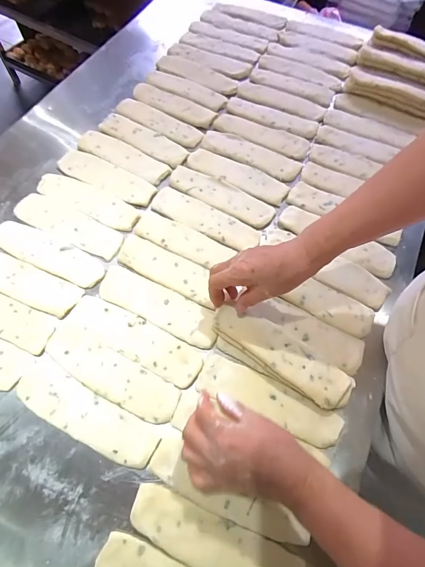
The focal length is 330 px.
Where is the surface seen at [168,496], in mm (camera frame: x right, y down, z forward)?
(-53, 252, 391)

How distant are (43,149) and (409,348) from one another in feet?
2.301

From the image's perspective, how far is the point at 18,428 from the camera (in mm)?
426

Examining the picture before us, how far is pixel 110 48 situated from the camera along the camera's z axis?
2.569 feet

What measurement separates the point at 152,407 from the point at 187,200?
35.0cm

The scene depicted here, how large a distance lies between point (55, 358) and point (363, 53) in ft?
3.052

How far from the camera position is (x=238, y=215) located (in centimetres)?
58.0

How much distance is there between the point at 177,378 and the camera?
45.1 centimetres

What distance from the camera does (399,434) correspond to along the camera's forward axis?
0.413 meters

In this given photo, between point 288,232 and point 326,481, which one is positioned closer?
point 326,481

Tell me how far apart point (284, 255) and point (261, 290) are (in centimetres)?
5.2

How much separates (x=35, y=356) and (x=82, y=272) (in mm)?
140

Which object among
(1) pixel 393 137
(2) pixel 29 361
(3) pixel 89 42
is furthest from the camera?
(3) pixel 89 42

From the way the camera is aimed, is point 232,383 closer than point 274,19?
Yes

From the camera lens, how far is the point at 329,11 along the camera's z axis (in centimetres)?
110.2

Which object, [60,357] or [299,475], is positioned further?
[60,357]

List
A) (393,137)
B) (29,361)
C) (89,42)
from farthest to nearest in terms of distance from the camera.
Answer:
(89,42)
(393,137)
(29,361)

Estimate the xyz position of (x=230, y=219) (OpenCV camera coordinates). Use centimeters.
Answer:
(3.2, -11.2, 57.4)

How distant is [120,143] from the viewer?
0.642 m

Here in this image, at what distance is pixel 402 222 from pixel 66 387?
1.496 feet

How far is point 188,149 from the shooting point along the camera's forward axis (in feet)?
2.165

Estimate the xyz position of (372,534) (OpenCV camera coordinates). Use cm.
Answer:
(12.6, 19.7, 26.0)

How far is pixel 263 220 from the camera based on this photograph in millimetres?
575
